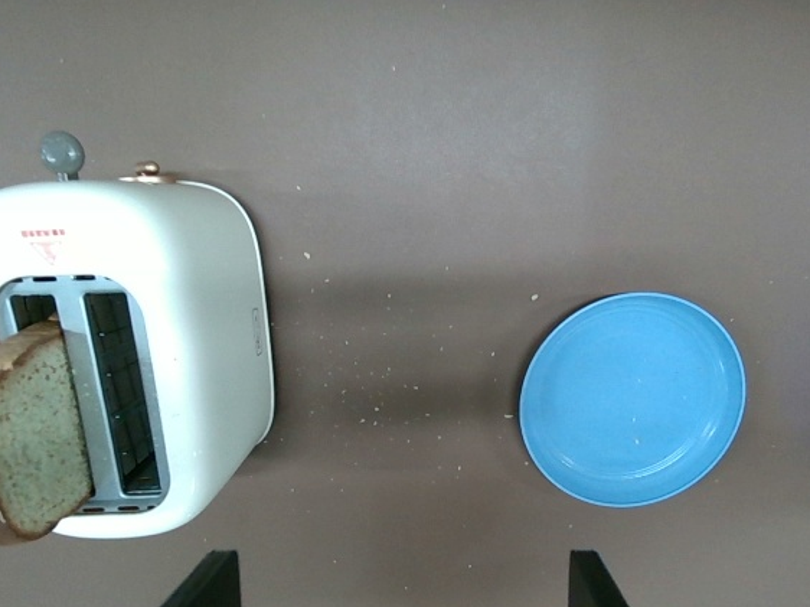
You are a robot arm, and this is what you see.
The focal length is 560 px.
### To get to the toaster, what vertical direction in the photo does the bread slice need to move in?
up

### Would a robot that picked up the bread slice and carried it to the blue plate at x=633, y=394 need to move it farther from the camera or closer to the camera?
farther

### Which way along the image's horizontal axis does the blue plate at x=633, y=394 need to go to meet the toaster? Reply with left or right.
left

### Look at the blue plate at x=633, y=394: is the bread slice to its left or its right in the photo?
left

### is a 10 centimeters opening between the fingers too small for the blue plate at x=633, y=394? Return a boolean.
True

